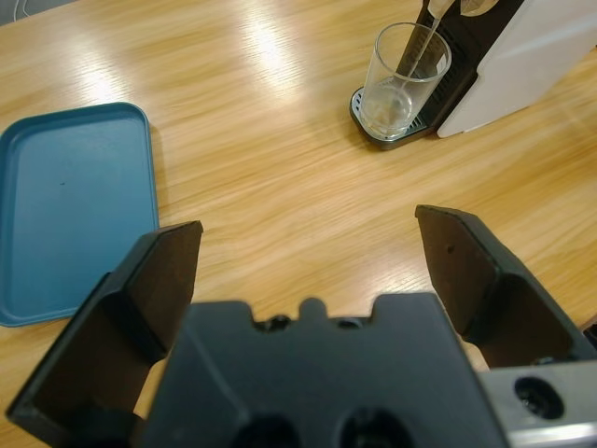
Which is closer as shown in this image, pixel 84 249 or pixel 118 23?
pixel 84 249

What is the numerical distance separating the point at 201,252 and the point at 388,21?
43.7 cm

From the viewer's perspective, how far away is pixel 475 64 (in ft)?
0.821

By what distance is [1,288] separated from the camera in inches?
10.42

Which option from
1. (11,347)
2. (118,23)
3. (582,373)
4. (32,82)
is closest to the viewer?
(582,373)

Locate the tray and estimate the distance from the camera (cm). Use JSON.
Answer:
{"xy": [70, 205], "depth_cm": 29.5}

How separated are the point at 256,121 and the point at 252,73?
7.8 cm

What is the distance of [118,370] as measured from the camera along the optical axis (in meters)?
0.075

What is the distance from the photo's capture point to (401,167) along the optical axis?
0.343 m

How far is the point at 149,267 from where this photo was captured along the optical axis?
8.5cm

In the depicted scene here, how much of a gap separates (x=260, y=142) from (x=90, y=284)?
0.237 metres

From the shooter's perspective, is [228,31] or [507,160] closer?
[507,160]

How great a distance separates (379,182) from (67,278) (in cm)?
35.0

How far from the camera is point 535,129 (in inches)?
14.88

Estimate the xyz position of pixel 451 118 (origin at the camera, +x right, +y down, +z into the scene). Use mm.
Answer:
(169, -142, 317)

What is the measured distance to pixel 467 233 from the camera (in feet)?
0.287

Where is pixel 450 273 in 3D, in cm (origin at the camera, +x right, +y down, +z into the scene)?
(5.1, 1.1, 9.7)

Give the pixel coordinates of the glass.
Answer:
(402,78)

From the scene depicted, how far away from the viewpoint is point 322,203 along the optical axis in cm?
32.1
